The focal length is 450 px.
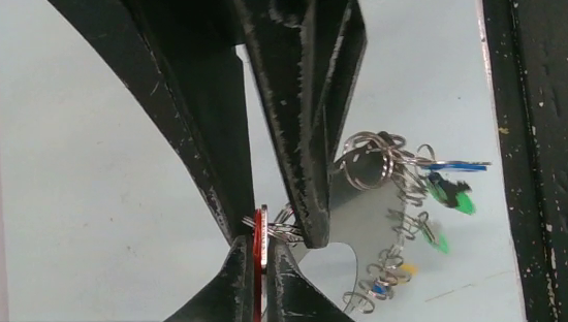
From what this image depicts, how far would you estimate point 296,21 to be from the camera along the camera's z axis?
0.108 meters

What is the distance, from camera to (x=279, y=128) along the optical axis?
124mm

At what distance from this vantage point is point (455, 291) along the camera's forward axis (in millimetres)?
375

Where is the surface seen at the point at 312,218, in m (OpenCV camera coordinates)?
(0.009, 0.018, 0.139)

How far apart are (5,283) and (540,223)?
736 millimetres

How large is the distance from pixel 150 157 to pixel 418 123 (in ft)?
1.052

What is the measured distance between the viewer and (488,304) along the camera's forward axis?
0.363 metres

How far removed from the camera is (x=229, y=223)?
0.476 feet

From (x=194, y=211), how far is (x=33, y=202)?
0.310m

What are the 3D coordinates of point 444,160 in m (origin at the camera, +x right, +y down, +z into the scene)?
(0.138, 0.000, 0.389)

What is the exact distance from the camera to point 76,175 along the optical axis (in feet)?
1.999

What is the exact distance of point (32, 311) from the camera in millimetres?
637

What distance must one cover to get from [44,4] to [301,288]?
72.7 cm

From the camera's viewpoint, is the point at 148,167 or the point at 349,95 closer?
the point at 349,95

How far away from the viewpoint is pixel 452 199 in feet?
1.253

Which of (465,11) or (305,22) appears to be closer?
(305,22)

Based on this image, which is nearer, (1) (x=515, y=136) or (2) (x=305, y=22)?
(2) (x=305, y=22)

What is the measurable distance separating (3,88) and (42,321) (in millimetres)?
375

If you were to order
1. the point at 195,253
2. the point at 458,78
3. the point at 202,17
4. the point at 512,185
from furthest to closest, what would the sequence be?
1. the point at 195,253
2. the point at 458,78
3. the point at 512,185
4. the point at 202,17

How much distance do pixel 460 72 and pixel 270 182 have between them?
0.206 meters

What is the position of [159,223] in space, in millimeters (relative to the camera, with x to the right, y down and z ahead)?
(-151, 76, 531)

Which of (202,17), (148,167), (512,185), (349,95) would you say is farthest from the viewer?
(148,167)

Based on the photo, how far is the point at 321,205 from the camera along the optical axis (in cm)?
14.0
